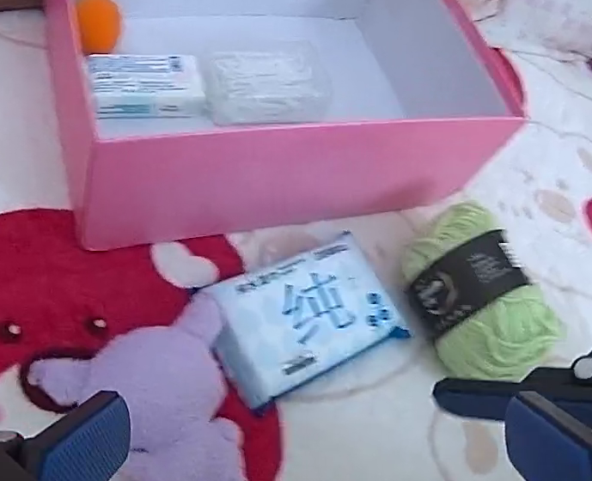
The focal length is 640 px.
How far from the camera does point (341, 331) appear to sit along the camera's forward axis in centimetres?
38.9

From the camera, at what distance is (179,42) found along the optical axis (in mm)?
482

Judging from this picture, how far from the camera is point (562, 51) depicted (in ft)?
2.196

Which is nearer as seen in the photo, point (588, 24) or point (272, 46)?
point (272, 46)

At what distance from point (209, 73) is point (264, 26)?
0.341 feet

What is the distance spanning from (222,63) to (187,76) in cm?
2.9

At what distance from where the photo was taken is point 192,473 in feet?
0.981

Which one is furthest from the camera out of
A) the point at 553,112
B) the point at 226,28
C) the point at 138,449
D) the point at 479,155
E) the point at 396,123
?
the point at 553,112

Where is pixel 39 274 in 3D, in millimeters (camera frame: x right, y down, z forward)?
(-149, 19, 352)

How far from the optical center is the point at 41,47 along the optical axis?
431 mm

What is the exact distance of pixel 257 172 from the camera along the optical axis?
35.4 centimetres

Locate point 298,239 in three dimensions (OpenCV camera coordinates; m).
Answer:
(0.002, -0.001, 0.435)

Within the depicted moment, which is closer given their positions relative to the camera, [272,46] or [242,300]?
[242,300]

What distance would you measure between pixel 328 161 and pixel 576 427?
0.280 m

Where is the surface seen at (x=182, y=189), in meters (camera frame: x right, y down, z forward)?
(-0.062, -0.028, 0.346)

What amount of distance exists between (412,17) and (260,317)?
28.4 cm

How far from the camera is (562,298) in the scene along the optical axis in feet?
1.600

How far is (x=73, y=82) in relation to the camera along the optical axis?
32.3 cm

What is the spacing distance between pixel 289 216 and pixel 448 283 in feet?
0.369

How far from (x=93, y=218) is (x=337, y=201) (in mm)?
163

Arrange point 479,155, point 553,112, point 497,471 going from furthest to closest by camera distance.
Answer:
1. point 553,112
2. point 479,155
3. point 497,471

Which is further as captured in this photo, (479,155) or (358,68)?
(358,68)

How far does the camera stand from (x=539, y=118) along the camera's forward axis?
0.601 m
